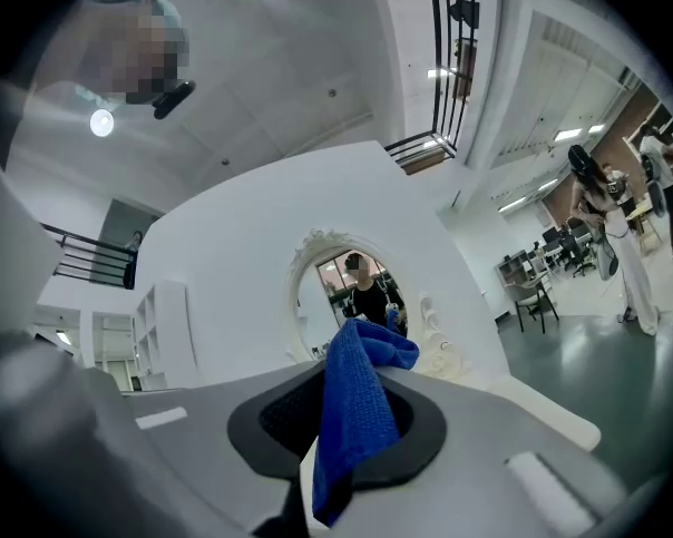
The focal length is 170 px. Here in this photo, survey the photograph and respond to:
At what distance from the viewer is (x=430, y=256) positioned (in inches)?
23.70

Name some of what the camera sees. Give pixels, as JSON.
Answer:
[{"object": "cloth", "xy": [358, 416]}]

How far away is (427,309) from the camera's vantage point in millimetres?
534

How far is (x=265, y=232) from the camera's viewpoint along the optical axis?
0.905 m

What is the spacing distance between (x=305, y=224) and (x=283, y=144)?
460.1 cm

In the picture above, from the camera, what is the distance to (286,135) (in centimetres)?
370.1

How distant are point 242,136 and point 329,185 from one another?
437.6cm

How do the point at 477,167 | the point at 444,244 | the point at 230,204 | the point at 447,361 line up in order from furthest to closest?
1. the point at 477,167
2. the point at 230,204
3. the point at 444,244
4. the point at 447,361

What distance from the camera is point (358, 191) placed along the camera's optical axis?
0.776m

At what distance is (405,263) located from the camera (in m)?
0.625

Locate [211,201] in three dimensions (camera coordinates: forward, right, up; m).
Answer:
(1.250, -1.106, 0.607)

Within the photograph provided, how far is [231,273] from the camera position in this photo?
93.6 centimetres

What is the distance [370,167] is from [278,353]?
3.361 feet

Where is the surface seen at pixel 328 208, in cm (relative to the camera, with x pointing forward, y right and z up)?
(80.2, -4.2, 29.5)

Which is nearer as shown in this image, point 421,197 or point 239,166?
point 421,197

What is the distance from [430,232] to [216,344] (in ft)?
4.306

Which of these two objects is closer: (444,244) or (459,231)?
(444,244)

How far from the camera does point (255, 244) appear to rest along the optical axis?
91.0 cm
